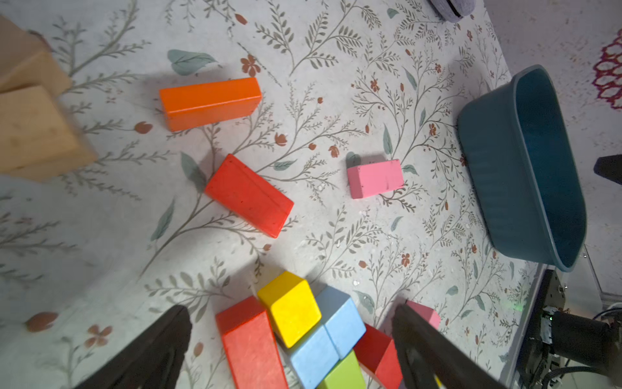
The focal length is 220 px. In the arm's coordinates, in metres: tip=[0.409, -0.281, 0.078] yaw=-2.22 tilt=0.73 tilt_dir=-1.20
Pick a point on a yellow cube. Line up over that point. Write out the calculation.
Yellow cube: pixel (286, 296)
Where the gripper would land: (253, 278)
Error right in the image ≈ 0.016 m
Error up in the image ≈ -0.008 m
Image right, in the arm's axes = (cos(yaw), sin(yaw)) = (cos(-2.22), sin(-2.22)) = (-0.605, -0.797)
Image up, in the arm's axes = (-sin(yaw), cos(yaw)) = (0.797, -0.605)
Move = error right * image right + error up * image up = 0.016 * (-0.605, -0.797) + (-0.008) * (0.797, -0.605) = (-0.016, -0.008) m
New position = tip + move = (0.409, -0.281) + (-0.016, -0.008) = (0.393, -0.289) m
Distance to move = sqrt((-0.016)^2 + (-0.008)^2) = 0.018 m
Lined up already (within 0.02 m)? 0.018 < 0.02, so yes
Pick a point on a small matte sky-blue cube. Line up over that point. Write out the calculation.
Small matte sky-blue cube: pixel (342, 320)
Where the gripper would land: (253, 278)
Error right in the image ≈ 0.061 m
Error up in the image ≈ -0.029 m
Image right, in the arm's axes = (cos(yaw), sin(yaw)) = (cos(-2.22), sin(-2.22)) = (-0.605, -0.797)
Image up, in the arm's axes = (-sin(yaw), cos(yaw)) = (0.797, -0.605)
Move = error right * image right + error up * image up = 0.061 * (-0.605, -0.797) + (-0.029) * (0.797, -0.605) = (-0.060, -0.031) m
New position = tip + move = (0.409, -0.281) + (-0.060, -0.031) = (0.349, -0.312) m
Distance to move = sqrt((-0.060)^2 + (-0.031)^2) = 0.068 m
Lined up already (within 0.02 m)? 0.068 >= 0.02, so no
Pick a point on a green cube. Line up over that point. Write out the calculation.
Green cube: pixel (344, 376)
Where the gripper would land: (253, 278)
Error right in the image ≈ 0.063 m
Error up in the image ≈ -0.065 m
Image right, in the arm's axes = (cos(yaw), sin(yaw)) = (cos(-2.22), sin(-2.22)) = (-0.605, -0.797)
Image up, in the arm's axes = (-sin(yaw), cos(yaw)) = (0.797, -0.605)
Move = error right * image right + error up * image up = 0.063 * (-0.605, -0.797) + (-0.065) * (0.797, -0.605) = (-0.090, -0.011) m
New position = tip + move = (0.409, -0.281) + (-0.090, -0.011) = (0.319, -0.292) m
Distance to move = sqrt((-0.090)^2 + (-0.011)^2) = 0.091 m
Lined up already (within 0.02 m)? 0.091 >= 0.02, so no
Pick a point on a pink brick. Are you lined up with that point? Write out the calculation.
Pink brick: pixel (374, 179)
Where the gripper would land: (253, 278)
Error right in the image ≈ 0.114 m
Error up in the image ≈ 0.078 m
Image right, in the arm's axes = (cos(yaw), sin(yaw)) = (cos(-2.22), sin(-2.22)) = (-0.605, -0.797)
Image up, in the arm's axes = (-sin(yaw), cos(yaw)) = (0.797, -0.605)
Move = error right * image right + error up * image up = 0.114 * (-0.605, -0.797) + 0.078 * (0.797, -0.605) = (-0.007, -0.138) m
New position = tip + move = (0.409, -0.281) + (-0.007, -0.138) = (0.402, -0.419) m
Distance to move = sqrt((-0.007)^2 + (-0.138)^2) = 0.138 m
Lined up (within 0.02 m)? 0.138 >= 0.02, so no
